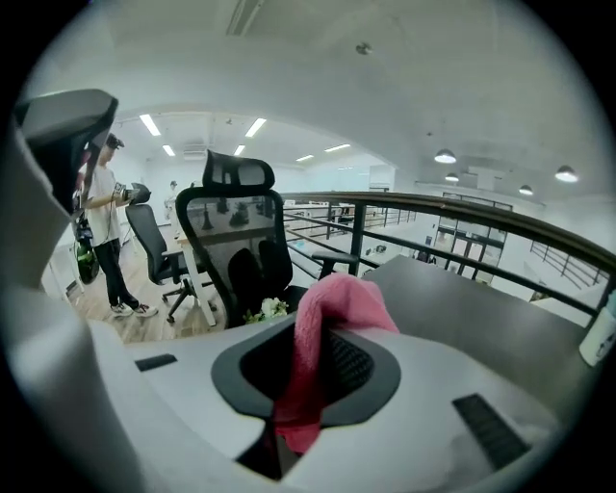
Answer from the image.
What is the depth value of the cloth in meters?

It's 0.09 m away.

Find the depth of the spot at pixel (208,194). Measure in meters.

I'd estimate 0.44 m.

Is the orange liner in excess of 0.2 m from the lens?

I can't spot any orange liner.

